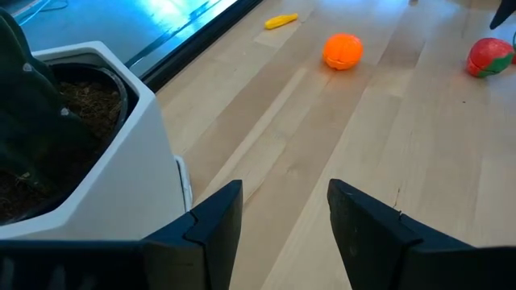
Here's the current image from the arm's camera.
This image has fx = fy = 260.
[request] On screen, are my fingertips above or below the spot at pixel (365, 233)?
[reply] Above
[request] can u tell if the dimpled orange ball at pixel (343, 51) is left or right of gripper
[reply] Right
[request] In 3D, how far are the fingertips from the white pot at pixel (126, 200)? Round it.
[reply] 4 in
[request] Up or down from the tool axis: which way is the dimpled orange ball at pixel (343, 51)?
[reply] Up
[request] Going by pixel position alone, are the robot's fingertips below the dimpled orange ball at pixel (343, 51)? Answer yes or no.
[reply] Yes
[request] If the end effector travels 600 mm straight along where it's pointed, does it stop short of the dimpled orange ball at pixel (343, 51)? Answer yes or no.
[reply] No
